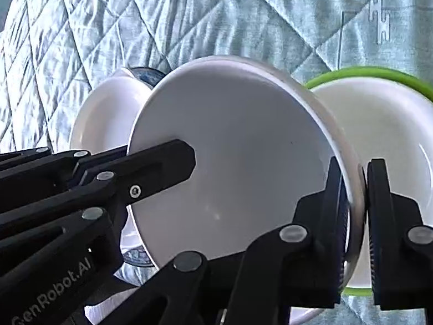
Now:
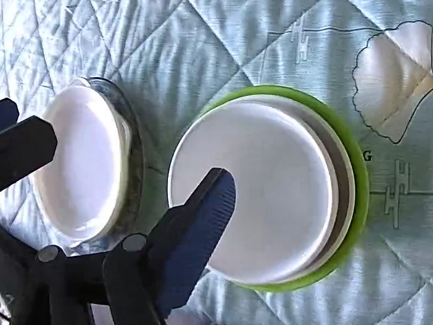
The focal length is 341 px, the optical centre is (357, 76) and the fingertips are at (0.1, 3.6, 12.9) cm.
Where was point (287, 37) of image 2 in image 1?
[365, 16]
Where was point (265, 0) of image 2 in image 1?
out of view
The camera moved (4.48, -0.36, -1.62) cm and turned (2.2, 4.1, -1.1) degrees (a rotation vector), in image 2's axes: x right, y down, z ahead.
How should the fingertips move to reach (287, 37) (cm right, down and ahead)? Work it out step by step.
In image 1: (365, 16)
Lens distortion: small
With the camera's turn undone = (365, 16) rotated by (-2.2, -4.1, 1.1) degrees = (342, 29)
Disparity in x = 342 − 287 = 55 px
Pixels from centre = 342 − 357 = -15 px
Depth = (focal length × move right − pixels from centre × move ahead) / disparity = (341 × 4.48 − (-15) × (-1.62)) / 55 = (1527.68 − 24.3) / 55 = 1503.38 / 55 = 27.3 cm
Right of the camera = (x − centre x) × depth / focal length = (287 − 357) × 27.3 / 341 = -5.6 cm
Down from the camera = (y − centre y) × depth / focal length = (37 − 76) × 27.3 / 341 = -3.1 cm
Offset = (right, down, depth) − fingertips = (-5.6, -3.1, 27.3) − (0.1, 3.6, 12.9) = (-5.7, -6.7, 14.4) cm
Would closing now pinch that exact spot? no
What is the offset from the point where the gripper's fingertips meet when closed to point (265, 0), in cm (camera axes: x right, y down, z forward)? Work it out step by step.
In image 1: out of view, so can't triangulate
Depth ≈ 28.3 cm
Right of the camera ≈ -7.9 cm
Down from the camera ≈ -6.5 cm
Offset = (right, down, depth) − fingertips = (-7.9, -6.5, 28.3) − (0.1, 3.6, 12.9) = (-8.0, -10.1, 15.4) cm
Would closing now pinch that exact spot? no
